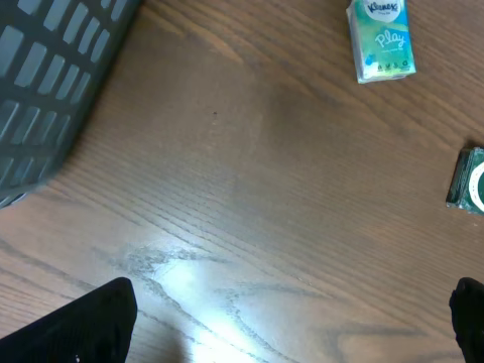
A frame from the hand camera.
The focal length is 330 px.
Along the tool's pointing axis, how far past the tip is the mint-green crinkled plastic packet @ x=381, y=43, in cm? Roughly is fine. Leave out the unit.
25
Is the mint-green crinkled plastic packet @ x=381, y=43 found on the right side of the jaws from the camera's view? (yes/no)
Yes
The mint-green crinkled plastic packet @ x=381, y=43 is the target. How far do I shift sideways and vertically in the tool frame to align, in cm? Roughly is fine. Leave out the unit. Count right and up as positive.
(8, 5)
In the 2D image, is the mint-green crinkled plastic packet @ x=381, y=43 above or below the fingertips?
Above
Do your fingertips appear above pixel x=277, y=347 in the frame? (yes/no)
Yes
